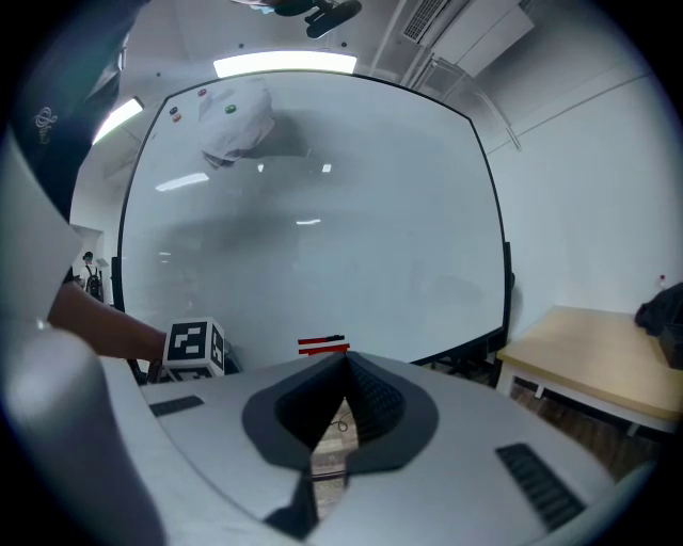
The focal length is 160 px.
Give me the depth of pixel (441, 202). Maybe 37.8 centimetres.
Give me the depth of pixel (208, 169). Maybe 26.2 centimetres.
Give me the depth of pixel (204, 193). Maybe 26.2 centimetres.
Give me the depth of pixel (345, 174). Maybe 32.5 centimetres.
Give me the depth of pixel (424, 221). Maybe 36.4 centimetres.
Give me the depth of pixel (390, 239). Maybe 34.4 centimetres.
